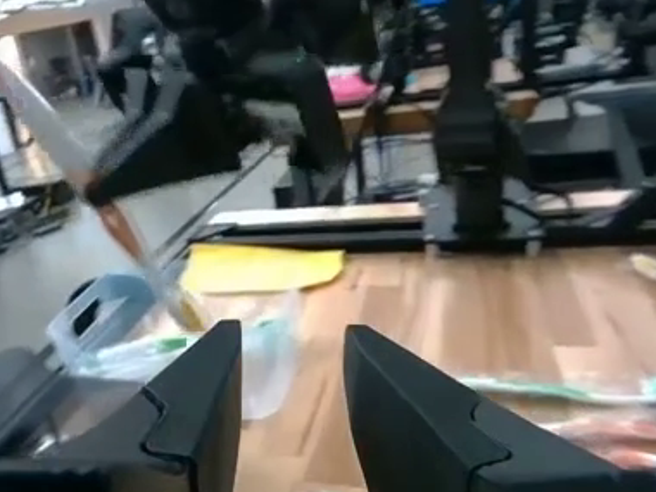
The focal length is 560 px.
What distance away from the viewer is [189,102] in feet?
0.92

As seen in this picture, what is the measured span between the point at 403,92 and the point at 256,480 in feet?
6.25

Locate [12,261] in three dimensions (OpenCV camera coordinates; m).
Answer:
(-2.226, 0.107, 3.661)

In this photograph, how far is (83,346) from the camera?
484mm

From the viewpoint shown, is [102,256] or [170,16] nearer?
[170,16]

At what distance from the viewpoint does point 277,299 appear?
640 mm

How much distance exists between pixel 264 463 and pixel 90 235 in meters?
4.05

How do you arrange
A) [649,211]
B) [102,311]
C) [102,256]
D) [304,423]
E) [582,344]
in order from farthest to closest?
[102,256], [649,211], [102,311], [582,344], [304,423]

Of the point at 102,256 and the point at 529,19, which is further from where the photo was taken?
the point at 102,256

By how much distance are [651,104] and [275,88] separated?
2.16 meters

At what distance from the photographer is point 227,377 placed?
0.08 meters

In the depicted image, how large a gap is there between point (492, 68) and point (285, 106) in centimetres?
41.6

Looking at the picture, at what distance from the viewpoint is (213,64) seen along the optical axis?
0.29m

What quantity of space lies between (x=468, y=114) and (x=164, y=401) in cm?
60.4

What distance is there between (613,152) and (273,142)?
216.6cm

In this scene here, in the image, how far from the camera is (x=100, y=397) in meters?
0.45

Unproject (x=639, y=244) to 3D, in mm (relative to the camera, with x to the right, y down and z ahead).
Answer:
(347, -1, 686)

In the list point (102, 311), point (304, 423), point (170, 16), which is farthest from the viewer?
point (102, 311)

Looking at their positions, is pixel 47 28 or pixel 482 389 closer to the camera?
pixel 482 389

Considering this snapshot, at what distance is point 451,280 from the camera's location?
0.65 metres

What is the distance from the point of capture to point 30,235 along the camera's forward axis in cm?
418.5

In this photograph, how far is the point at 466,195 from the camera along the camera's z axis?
69.1cm

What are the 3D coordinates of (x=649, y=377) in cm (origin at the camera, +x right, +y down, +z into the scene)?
(24.0, 10.0, 45.7)
